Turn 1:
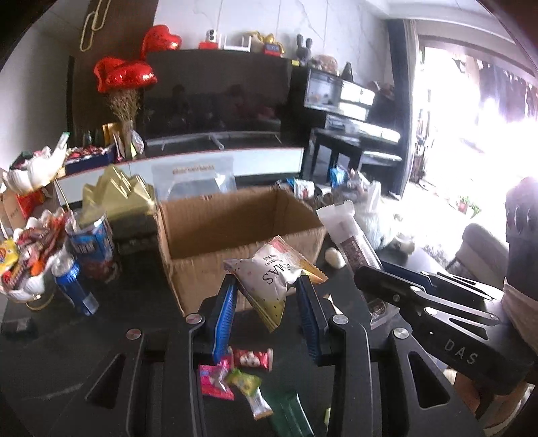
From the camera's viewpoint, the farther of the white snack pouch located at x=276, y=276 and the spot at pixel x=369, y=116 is the spot at pixel x=369, y=116.
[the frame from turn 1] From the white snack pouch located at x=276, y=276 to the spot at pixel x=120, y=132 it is 1.60 m.
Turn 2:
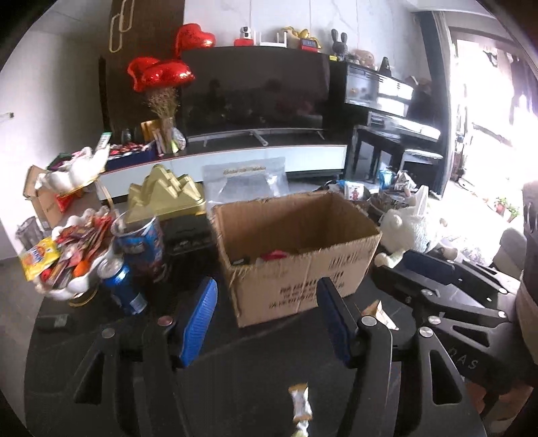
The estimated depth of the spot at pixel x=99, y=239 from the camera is 0.30 m.
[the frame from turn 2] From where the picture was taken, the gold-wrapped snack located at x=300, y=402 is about 0.21 m away.
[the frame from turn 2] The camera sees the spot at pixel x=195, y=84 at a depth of 1.17 m.
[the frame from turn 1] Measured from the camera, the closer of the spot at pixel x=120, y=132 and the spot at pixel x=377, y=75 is the spot at pixel x=120, y=132.
